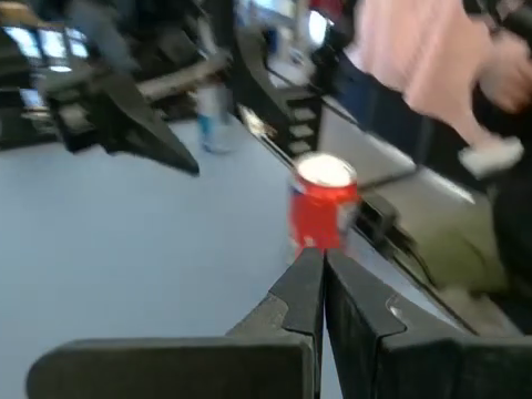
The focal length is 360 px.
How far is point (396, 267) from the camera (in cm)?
42.6
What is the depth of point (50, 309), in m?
0.34
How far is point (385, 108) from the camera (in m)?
2.60
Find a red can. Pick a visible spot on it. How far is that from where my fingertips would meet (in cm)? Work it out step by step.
Where the fingertips would meet: at (322, 265), depth ≈ 11.0 cm
Red can: at (324, 186), depth ≈ 33.2 cm
Forward = object depth − fingertip depth = 33.2 − 11.0 = 22.2 cm
Right of the fingertips ≈ 2.2 cm
Down from the fingertips ≈ -3.4 cm
Straight-line distance = √(forward² + right² + down²) = √(22.2² + 2.2² + (-3.4)²) = 22.6 cm
